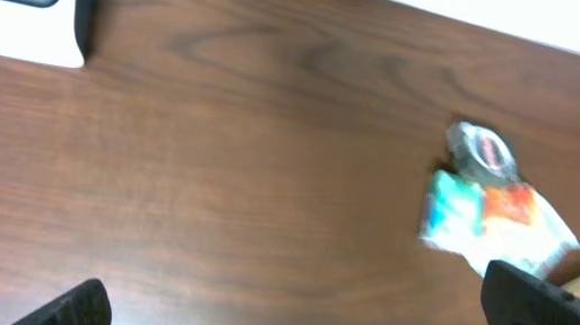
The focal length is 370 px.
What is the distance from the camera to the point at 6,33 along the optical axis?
273mm

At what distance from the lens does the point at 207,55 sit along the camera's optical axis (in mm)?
372

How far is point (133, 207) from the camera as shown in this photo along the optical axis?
1.114 ft

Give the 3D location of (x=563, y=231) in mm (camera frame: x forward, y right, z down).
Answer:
(430, 320, 81)

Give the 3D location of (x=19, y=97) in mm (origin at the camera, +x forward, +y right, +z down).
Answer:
(326, -245, -59)

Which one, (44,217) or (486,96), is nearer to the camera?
(44,217)

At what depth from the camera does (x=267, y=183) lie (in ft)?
1.225

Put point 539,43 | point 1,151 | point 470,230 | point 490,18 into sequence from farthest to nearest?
point 539,43 > point 490,18 > point 470,230 > point 1,151

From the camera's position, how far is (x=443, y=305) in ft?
1.334

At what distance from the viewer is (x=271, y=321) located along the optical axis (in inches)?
14.15

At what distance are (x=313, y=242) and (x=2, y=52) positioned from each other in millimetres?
335

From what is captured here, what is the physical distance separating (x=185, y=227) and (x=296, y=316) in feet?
0.465

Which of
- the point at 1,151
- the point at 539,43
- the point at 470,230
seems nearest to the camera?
the point at 1,151

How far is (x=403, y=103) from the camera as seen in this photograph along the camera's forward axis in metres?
0.422

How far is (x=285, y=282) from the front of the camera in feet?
1.203

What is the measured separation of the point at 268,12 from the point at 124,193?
9.31 inches

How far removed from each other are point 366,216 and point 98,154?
27.5 centimetres

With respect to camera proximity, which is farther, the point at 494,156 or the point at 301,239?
the point at 494,156

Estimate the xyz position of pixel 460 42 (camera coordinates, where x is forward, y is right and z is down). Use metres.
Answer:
(0.451, 0.208, -0.147)

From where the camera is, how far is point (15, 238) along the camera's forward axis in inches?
12.31

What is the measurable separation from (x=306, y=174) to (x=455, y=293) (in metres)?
0.218

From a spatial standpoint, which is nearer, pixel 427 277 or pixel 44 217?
pixel 44 217

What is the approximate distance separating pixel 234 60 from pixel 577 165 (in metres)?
0.452
